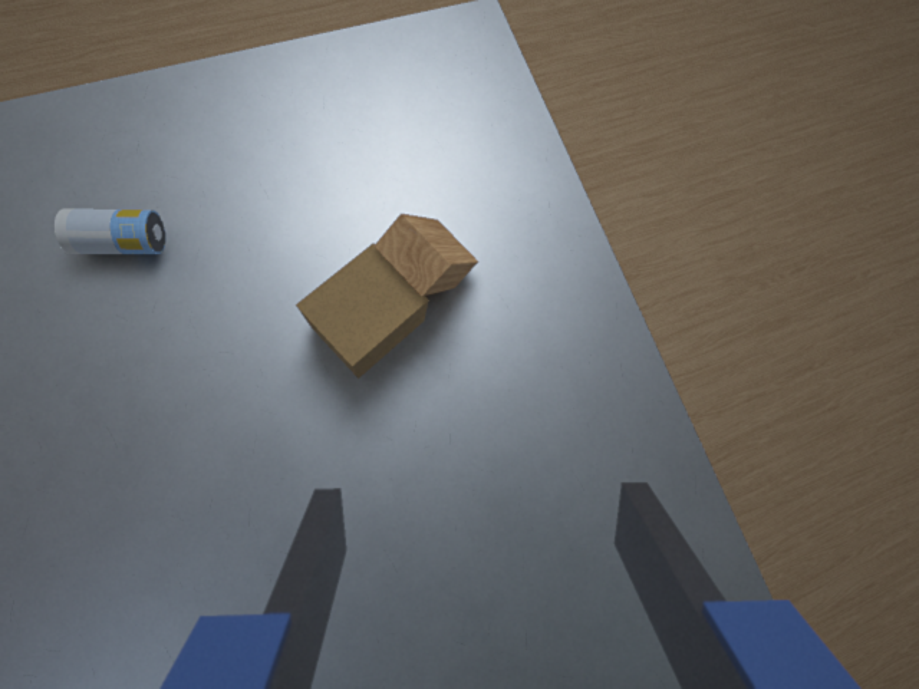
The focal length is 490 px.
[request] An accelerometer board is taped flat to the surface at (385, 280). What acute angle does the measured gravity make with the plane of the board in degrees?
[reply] 90°
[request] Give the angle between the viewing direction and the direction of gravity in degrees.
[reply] 14°
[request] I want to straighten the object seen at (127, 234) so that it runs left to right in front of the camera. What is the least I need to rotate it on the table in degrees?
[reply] 3°
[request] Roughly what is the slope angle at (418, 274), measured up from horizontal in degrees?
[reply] 33°
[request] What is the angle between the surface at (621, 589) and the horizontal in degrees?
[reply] 0°
